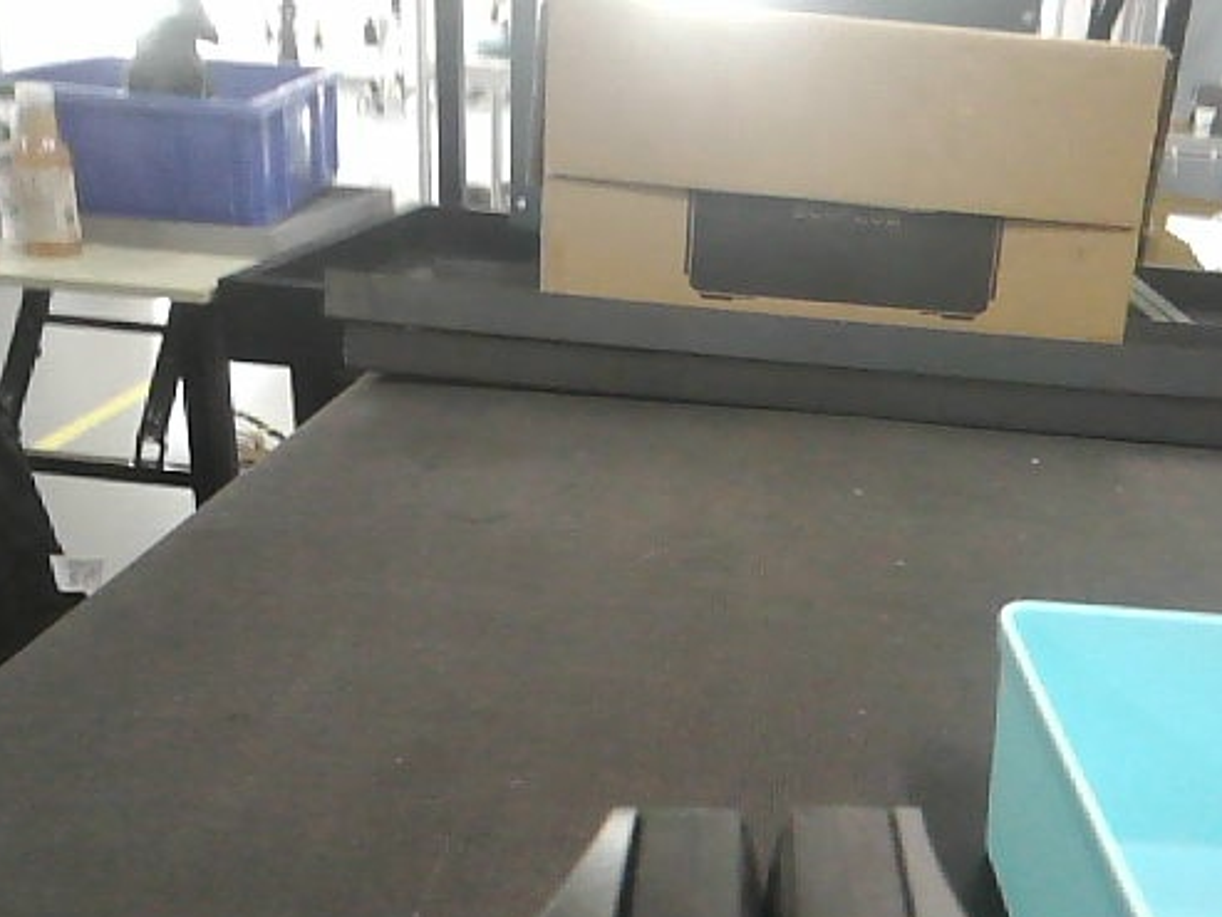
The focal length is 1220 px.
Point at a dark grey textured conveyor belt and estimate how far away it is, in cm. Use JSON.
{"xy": [549, 598], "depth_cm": 66.0}
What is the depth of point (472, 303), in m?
0.942
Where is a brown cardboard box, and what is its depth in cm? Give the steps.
Position in the image: (843, 162)
Endpoints: (543, 139), (1142, 196)
Span in the image = sqrt((1142 - 543)^2 + (196 - 139)^2) = 602 px
Actual span ≈ 46.1 cm
Distance from the camera = focal length * actual span / span in the image = 1220 * 46.1 / 602 = 93.4 cm
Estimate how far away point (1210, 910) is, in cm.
46.4
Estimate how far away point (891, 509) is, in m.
0.813
